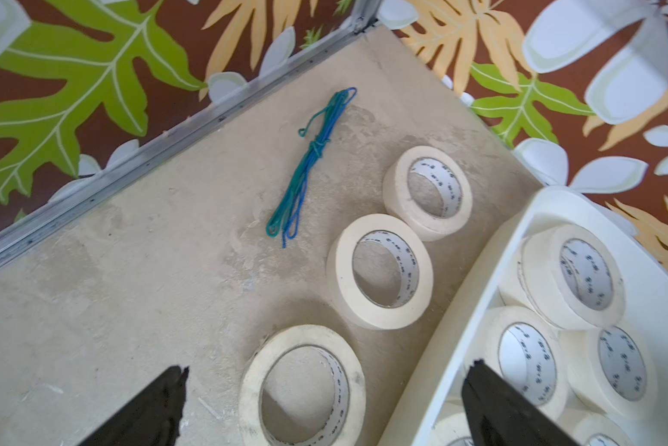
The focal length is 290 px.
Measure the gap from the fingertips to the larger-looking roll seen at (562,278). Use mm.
353 mm

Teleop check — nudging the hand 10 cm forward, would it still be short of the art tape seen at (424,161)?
yes

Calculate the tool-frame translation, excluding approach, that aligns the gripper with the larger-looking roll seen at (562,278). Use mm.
right by 264 mm, then down by 117 mm

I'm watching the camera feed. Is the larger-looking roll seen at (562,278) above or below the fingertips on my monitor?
above

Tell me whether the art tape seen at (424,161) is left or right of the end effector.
right

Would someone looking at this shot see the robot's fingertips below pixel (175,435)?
no

